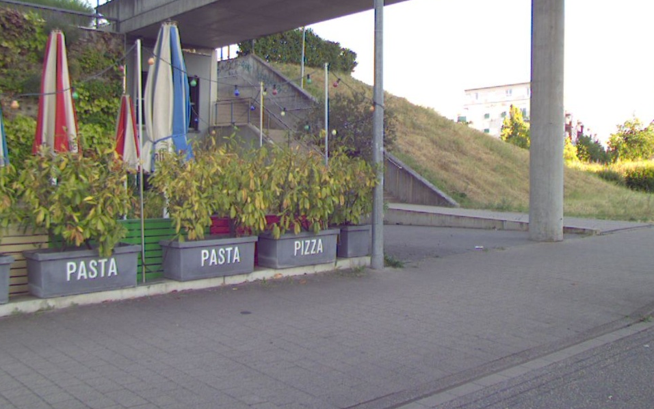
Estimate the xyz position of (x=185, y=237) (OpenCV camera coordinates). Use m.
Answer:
(-1.59, 0.35, 7.60)

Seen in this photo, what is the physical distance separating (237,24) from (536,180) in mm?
11397

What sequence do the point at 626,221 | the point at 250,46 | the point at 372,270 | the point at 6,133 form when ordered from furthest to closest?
the point at 250,46 > the point at 6,133 > the point at 626,221 > the point at 372,270

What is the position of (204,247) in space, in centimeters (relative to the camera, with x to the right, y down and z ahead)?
(-134, 44, 742)

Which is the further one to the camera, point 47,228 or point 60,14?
point 60,14

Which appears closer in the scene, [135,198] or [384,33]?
[135,198]

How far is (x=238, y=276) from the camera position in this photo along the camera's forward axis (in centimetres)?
784

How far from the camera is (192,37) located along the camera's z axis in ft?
73.2

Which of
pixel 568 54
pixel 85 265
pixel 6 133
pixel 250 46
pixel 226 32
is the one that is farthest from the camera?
pixel 250 46

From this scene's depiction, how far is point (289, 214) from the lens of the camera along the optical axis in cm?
846

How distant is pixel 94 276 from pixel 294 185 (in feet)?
9.14

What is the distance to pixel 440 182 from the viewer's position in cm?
2119

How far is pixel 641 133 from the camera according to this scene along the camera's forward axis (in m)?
69.3

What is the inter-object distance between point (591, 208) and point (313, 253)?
44.6 ft

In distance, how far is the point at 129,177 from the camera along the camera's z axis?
6.72 metres

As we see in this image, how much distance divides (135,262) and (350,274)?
2.67 m

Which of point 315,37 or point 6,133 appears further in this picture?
point 315,37

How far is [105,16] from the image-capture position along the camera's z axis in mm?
21410

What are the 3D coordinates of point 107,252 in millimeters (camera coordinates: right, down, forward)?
(-2144, 444, 6620)

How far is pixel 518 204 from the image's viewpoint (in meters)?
20.6

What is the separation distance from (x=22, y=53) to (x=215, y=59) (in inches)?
429

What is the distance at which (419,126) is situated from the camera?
27.4m

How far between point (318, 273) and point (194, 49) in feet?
54.8
